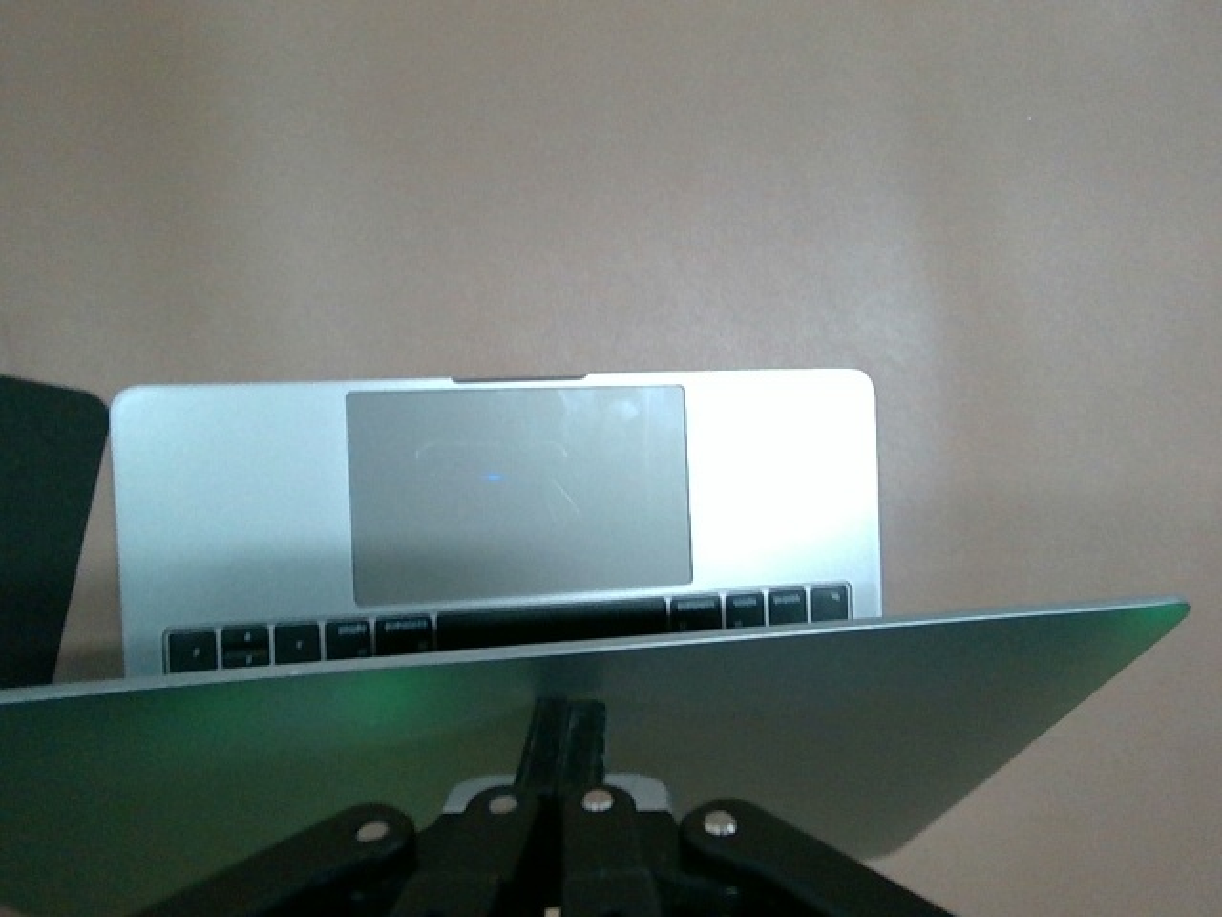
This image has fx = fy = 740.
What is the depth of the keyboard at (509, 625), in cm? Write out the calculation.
True span ≈ 27.4 cm
Opposite edges: (165, 651), (851, 601)
Span in pixels = √((851 − 165)² + (651 − 601)²) = 688 px
Distance = focal length × true span / span in pixels = 740 × 27.4 / 688 = 29.5 cm
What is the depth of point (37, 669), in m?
0.275
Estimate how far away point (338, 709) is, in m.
0.153
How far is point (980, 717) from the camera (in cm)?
20.7
